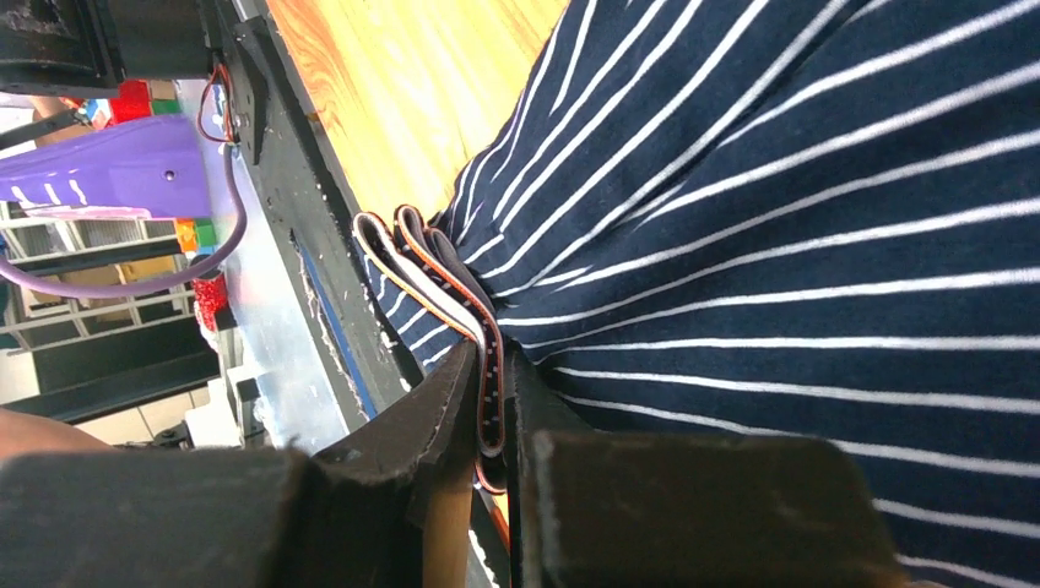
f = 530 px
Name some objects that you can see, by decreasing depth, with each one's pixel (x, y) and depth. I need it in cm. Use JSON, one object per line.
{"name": "green block", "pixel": [206, 235], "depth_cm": 71.0}
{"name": "purple plastic bin", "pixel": [146, 167], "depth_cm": 62.2}

